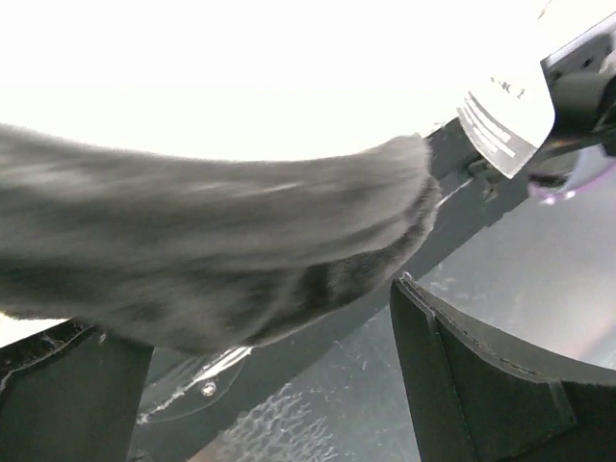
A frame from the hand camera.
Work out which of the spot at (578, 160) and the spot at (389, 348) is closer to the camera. spot at (389, 348)
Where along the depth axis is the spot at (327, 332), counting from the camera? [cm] 37.6
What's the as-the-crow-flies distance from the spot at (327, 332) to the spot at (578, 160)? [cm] 36.1
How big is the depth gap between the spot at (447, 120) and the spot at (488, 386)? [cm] 30.1
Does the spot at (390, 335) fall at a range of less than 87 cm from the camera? yes
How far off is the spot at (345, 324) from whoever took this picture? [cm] 38.4
